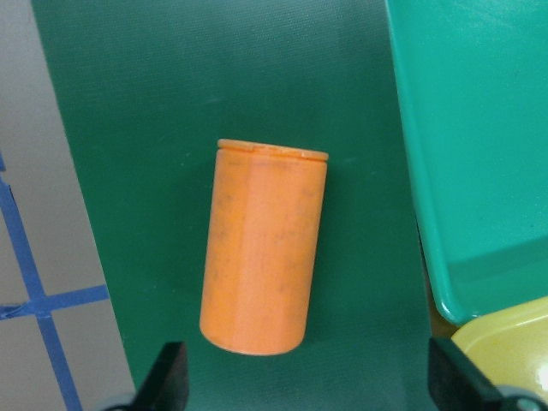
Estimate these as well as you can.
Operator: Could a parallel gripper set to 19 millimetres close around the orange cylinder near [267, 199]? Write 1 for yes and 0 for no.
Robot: 0
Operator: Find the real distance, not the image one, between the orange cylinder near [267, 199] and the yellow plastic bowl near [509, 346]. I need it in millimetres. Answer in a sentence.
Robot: I get 237 millimetres.
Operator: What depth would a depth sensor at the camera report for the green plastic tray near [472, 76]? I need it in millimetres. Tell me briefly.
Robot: Estimated at 249 millimetres.
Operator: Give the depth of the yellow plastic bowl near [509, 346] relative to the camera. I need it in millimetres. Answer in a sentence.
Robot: It's roughly 279 millimetres from the lens.
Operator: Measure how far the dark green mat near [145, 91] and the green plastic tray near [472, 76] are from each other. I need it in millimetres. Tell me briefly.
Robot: 197 millimetres or so.
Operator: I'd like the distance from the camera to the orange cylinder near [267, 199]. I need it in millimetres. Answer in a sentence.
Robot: That's 146 millimetres.
